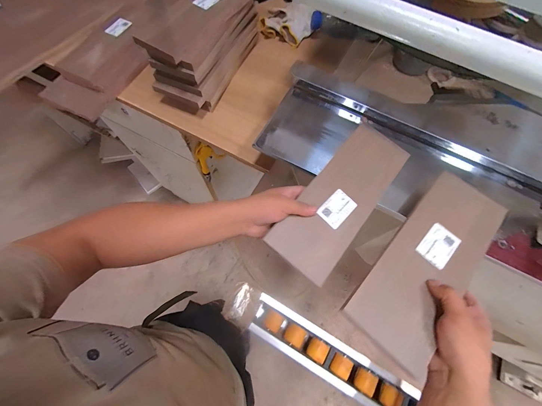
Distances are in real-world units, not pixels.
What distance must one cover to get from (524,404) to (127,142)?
2.048 meters

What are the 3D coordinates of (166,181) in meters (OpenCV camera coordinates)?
(-0.457, -0.093, 1.048)

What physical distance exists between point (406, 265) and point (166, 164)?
0.922m

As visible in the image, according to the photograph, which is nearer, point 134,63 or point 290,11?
point 134,63

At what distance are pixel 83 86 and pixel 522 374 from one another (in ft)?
6.343

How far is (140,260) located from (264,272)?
0.998 m

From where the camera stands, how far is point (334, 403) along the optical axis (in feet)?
3.610

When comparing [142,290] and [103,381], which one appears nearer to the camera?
[103,381]

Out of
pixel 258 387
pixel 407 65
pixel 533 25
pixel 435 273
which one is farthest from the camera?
pixel 407 65

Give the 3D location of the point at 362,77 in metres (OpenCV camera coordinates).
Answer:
(0.747, -1.020, 1.944)

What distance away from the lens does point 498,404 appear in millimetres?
1117

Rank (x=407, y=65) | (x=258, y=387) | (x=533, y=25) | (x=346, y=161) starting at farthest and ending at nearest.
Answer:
(x=407, y=65) → (x=258, y=387) → (x=533, y=25) → (x=346, y=161)

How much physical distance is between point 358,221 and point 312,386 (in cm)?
113.5

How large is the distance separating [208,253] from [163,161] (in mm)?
572

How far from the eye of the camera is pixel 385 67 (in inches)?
73.53

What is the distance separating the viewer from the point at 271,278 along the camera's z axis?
4.168 ft

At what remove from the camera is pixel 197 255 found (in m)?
1.311

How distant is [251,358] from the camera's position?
3.698 feet

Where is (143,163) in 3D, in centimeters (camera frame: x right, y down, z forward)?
(-52.3, -16.4, 98.2)

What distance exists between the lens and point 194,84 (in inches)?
20.29

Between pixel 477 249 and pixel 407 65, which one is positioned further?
pixel 407 65

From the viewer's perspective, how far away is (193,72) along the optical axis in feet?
1.596

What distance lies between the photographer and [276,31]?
2.250 feet
